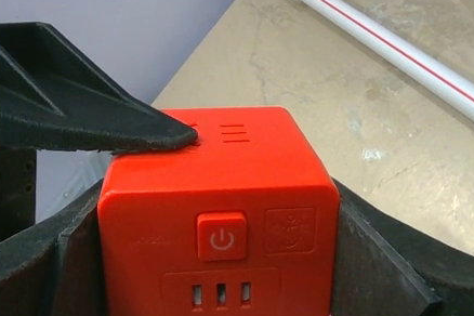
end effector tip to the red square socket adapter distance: 39 mm.
